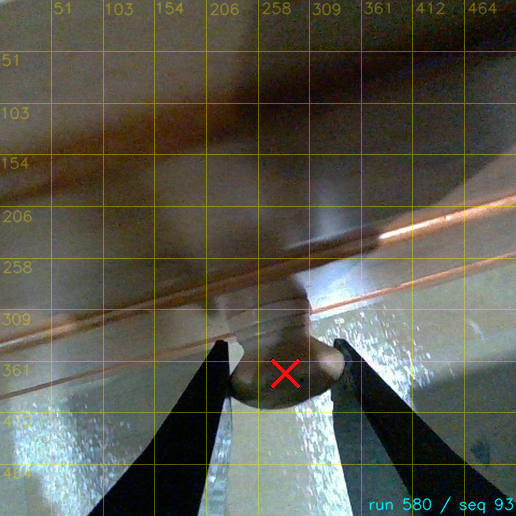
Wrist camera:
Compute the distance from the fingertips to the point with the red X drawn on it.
2 centimeters.
